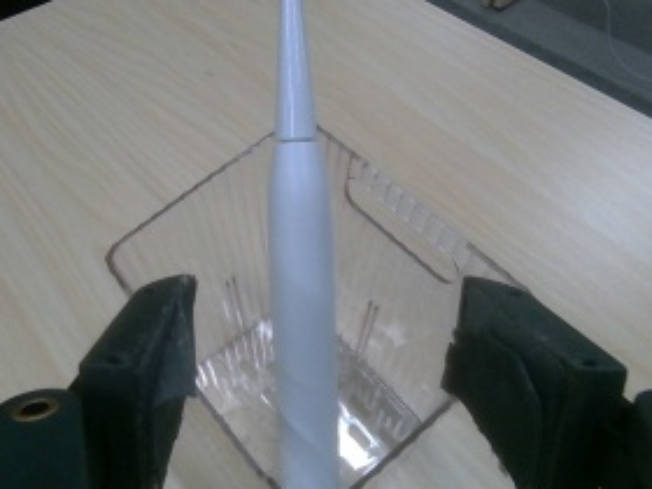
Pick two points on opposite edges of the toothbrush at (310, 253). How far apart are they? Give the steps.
Physical size ≈ 2.1 cm
Endpoints: (271, 255), (332, 252)
Size in pixels = √((332 - 271)² + (255 - 252)²) = 61 px
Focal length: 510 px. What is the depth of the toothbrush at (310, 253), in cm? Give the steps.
Depth = focal length · physical size / size in pixels = 510 · 2.1 / 61 = 17.6 cm
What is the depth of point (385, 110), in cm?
36.7
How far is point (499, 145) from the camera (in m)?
0.345
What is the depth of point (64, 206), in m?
0.324
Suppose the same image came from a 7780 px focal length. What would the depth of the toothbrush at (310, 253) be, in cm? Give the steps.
Depth = focal length · physical size / size in pixels = 7780 · 2.1 / 61 = 267.8 cm
